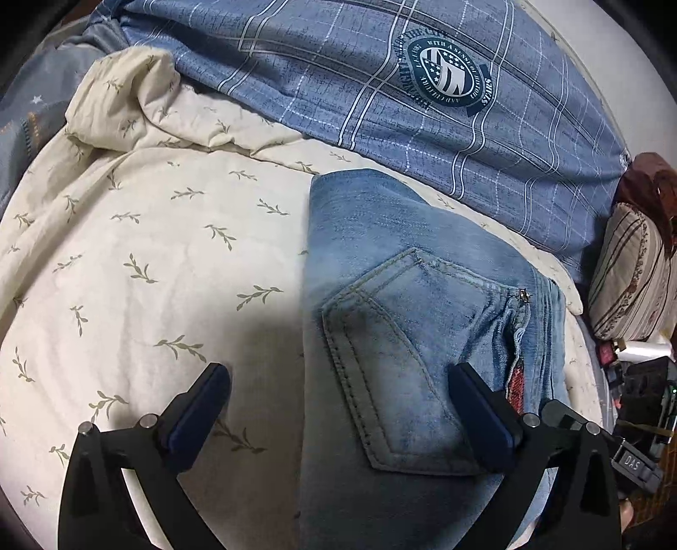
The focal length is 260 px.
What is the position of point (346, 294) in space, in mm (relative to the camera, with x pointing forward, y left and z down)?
(105, -4, 2)

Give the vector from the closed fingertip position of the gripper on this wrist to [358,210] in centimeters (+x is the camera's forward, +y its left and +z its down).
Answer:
(0.0, -1.1, -7.6)

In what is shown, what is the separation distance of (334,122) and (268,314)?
24.5cm

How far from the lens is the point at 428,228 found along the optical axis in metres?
0.132

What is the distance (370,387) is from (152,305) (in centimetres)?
11.3

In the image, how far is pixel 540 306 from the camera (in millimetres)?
147

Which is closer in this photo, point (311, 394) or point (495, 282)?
point (311, 394)

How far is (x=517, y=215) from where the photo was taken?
12.95 inches

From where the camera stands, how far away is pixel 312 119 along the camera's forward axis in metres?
0.254

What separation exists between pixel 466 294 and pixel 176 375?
14.7 centimetres

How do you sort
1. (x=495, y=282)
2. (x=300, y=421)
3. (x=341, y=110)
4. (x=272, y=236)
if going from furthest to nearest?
(x=341, y=110)
(x=272, y=236)
(x=495, y=282)
(x=300, y=421)

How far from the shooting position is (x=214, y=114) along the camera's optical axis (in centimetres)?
19.9

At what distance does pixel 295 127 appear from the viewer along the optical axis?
240 mm

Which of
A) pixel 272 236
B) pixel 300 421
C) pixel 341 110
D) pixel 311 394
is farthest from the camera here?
pixel 341 110

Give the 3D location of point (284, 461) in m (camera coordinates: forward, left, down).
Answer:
(0.098, 0.024, 0.077)

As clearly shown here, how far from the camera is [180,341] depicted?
10.8cm

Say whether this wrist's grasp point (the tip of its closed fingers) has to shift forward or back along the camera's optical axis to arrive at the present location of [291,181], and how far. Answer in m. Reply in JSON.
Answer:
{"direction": "forward", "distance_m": 0.079}

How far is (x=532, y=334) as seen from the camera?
132 millimetres

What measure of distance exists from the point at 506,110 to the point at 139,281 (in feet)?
1.557

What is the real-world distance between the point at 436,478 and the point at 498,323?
83mm

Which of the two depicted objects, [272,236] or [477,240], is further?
[272,236]

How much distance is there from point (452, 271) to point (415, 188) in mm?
187

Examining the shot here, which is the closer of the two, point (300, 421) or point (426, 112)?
point (300, 421)

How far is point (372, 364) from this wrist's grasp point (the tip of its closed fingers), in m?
0.041

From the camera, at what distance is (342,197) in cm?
13.7

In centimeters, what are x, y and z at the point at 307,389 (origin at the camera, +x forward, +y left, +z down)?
(9.1, 1.1, 3.6)

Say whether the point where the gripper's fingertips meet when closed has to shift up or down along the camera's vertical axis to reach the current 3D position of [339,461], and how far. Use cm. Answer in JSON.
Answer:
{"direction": "down", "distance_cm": 2.4}
